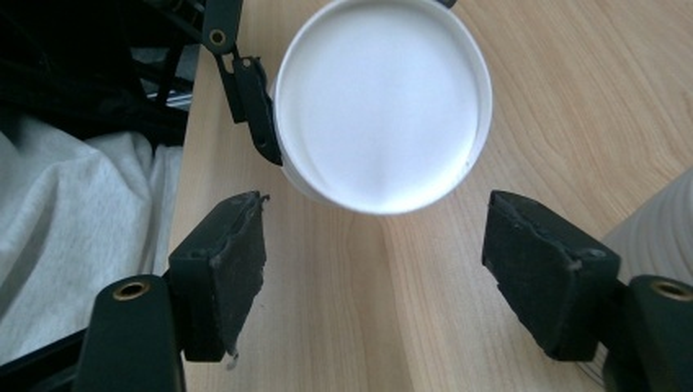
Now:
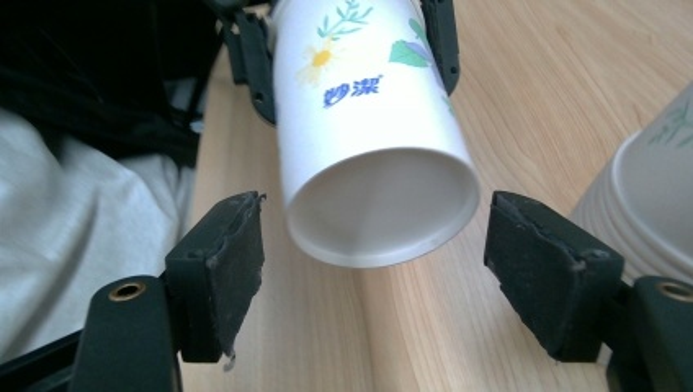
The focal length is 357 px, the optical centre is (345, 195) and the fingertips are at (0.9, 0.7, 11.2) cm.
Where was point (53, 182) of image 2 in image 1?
[6, 165]
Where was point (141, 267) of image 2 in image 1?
[110, 252]
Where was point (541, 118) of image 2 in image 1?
[573, 105]
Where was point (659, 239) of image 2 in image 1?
out of view
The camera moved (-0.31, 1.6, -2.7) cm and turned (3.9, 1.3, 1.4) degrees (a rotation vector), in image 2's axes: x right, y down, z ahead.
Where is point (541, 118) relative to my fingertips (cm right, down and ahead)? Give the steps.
Same point in image 1: (573, 105)
Lens distortion: small
With the camera's turn undone = (573, 105) rotated by (-3.9, -1.3, -1.4) degrees = (557, 126)
Shift in x = 557 - 541 = 16 px
Pixels from centre = 557 - 345 = 212 px
Depth = (focal length * move right - pixels from centre * move ahead) / shift = (357 * (-0.31) - 212 * (-2.7)) / 16 = (-110.67 - (-572.4)) / 16 = 461.73 / 16 = 28.9 cm
Right of the camera: about 16.1 cm
Down from the camera: about -6.3 cm
Offset = (right, down, depth) - fingertips = (16.1, -6.3, 28.9) - (0.9, 0.7, 11.2) = (15.2, -7.0, 17.7) cm
Would the fingertips close on that exact spot? no
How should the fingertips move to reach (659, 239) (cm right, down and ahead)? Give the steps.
Same point in image 1: out of view, so can't triangulate
Estimated depth: about 11.0 cm
Right of the camera = (x - centre x) * depth / focal length = (659 - 345) * 11.0 / 357 = 9.7 cm
Down from the camera = (y - centre y) * depth / focal length = (239 - 195) * 11.0 / 357 = 1.4 cm
Offset = (right, down, depth) - fingertips = (9.7, 1.4, 11.0) - (0.9, 0.7, 11.2) = (8.8, 0.7, -0.2) cm
Would the fingertips close on that exact spot? no
